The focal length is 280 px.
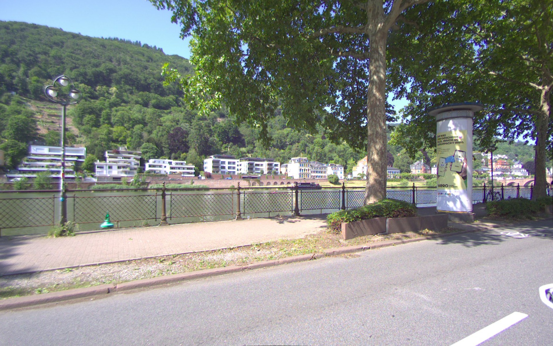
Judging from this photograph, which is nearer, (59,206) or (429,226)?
(59,206)

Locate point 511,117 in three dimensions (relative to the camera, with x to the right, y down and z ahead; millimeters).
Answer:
(18220, -4341, 22228)

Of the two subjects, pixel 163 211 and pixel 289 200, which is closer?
pixel 163 211

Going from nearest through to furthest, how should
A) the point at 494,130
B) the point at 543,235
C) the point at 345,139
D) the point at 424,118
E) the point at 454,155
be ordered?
the point at 543,235 < the point at 454,155 < the point at 345,139 < the point at 424,118 < the point at 494,130

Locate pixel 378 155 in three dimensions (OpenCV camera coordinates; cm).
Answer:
(313, -59, 886)

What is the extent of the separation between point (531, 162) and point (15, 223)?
73.9ft

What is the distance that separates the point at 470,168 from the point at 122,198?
39.5ft

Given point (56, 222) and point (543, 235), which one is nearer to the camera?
point (56, 222)

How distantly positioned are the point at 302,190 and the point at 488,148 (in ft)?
58.1

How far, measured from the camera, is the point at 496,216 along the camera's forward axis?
11.4 meters

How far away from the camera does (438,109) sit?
11484 millimetres

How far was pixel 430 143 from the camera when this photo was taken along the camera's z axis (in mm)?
19239

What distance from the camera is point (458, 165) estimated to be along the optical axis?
10.7m

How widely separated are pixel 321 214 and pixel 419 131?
38.5 feet

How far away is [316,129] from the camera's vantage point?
17962mm

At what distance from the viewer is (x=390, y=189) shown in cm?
1417

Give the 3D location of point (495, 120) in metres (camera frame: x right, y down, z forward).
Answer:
(15.83, -3.83, 20.68)

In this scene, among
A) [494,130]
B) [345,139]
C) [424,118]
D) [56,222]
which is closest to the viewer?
[56,222]

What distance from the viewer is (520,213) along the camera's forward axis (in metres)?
11.9

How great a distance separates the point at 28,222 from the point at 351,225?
26.7 ft

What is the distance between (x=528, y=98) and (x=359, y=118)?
11976mm

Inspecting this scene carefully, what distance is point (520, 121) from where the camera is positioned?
24.0m

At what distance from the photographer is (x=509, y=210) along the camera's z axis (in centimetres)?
1171
